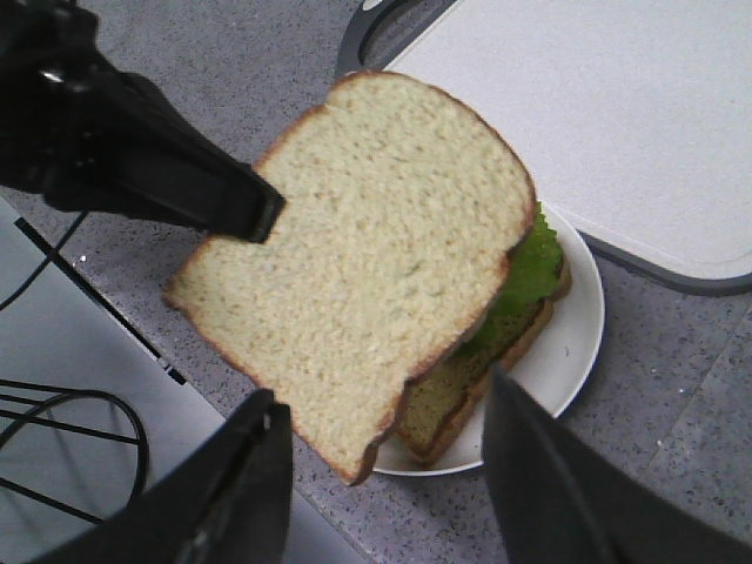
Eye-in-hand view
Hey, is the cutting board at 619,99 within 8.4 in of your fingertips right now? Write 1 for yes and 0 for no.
0

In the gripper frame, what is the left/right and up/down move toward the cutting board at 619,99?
right: 6.2 in and up: 1.6 in

